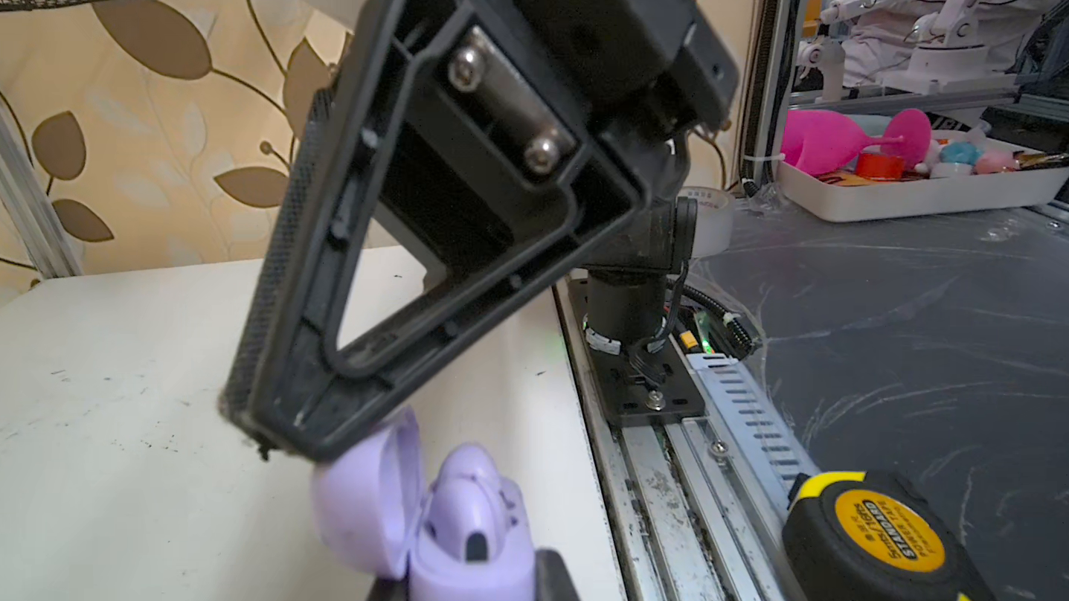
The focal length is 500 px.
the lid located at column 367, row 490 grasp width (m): 0.019
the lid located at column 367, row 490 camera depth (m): 0.078
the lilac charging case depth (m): 0.080
